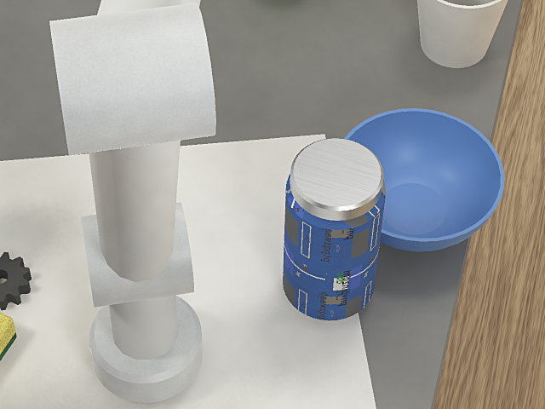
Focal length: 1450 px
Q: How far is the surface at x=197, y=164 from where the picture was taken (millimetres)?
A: 1181 mm.
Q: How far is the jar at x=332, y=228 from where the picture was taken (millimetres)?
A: 993 mm.
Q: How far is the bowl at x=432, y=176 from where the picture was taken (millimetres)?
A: 1170 mm.
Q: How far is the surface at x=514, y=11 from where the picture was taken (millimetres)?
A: 1295 mm.
